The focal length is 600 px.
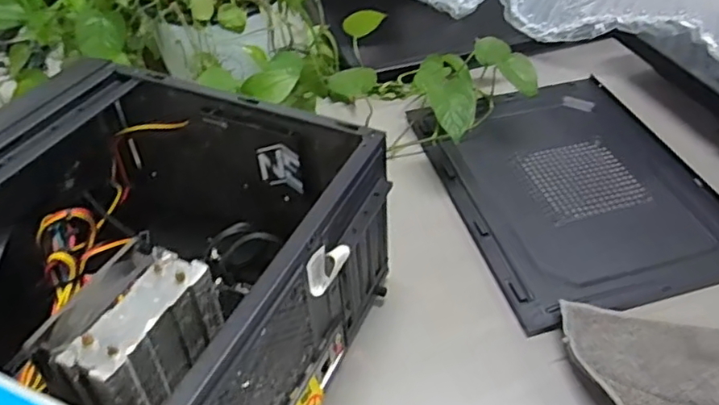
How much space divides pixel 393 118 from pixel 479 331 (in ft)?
1.057

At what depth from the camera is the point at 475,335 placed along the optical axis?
0.525 metres

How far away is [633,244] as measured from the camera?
23.12 inches

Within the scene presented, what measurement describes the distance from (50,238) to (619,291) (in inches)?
18.38

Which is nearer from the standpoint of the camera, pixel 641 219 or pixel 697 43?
pixel 641 219

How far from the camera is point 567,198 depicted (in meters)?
0.645

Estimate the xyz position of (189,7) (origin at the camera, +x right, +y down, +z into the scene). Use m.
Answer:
(-0.178, -0.205, 0.631)

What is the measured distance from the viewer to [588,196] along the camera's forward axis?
0.643 meters

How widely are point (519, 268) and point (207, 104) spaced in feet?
1.039

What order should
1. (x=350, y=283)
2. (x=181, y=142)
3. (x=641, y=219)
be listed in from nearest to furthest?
(x=350, y=283), (x=181, y=142), (x=641, y=219)

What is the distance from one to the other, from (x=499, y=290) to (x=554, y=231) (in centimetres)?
10.2

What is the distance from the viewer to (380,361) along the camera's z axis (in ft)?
1.660

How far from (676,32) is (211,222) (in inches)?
23.58

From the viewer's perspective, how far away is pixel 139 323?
362 mm

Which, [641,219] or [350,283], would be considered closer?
[350,283]

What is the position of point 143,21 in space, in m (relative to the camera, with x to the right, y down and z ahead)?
(-0.240, -0.203, 0.673)

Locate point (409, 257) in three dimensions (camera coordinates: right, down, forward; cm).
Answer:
(5.0, 5.2, 58.3)

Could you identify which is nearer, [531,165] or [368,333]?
[368,333]

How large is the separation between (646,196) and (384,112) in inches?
12.89

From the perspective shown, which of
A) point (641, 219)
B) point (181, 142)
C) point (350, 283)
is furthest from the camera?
point (641, 219)

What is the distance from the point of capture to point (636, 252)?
0.577 meters

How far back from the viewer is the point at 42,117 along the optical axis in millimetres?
486

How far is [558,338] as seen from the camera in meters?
0.503
